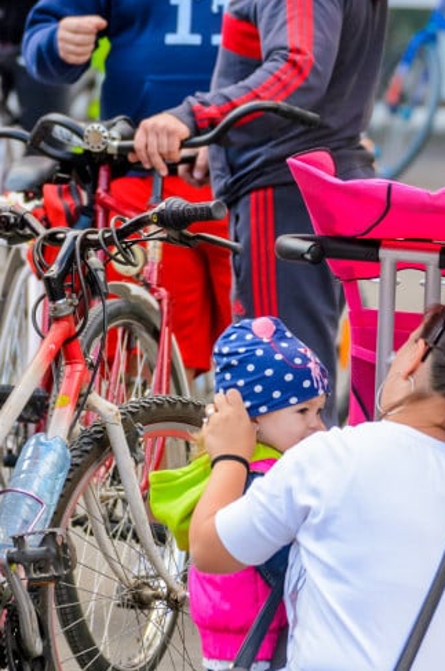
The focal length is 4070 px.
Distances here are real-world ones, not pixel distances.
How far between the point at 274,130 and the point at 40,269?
4.51 feet

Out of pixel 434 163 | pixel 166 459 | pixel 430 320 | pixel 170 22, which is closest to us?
pixel 430 320

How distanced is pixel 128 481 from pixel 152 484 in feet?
3.10

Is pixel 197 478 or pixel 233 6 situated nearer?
pixel 197 478

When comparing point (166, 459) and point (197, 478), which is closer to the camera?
point (197, 478)

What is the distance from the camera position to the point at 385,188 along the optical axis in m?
7.05

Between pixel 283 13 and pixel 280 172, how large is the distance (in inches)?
20.4

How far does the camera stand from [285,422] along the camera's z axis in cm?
704

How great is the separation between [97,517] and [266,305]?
1.68 m

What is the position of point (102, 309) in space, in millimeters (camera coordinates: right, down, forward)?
(-243, -53, 8239)

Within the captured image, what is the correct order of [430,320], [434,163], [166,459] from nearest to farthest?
[430,320], [166,459], [434,163]

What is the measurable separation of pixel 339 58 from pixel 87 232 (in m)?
1.65

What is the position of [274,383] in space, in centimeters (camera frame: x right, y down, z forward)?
(9, 8, 698)

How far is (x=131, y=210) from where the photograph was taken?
1042 cm

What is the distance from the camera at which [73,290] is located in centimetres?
815

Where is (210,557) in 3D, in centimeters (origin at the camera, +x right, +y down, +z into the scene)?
(-2, 36, 669)

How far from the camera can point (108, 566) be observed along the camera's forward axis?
324 inches

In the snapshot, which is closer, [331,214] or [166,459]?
[331,214]

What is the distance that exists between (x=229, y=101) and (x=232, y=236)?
2.78 ft

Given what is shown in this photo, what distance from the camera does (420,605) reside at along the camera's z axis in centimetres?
658

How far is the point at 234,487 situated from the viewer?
6831 millimetres

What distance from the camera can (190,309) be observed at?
1098 centimetres

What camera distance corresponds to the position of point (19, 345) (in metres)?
10.9
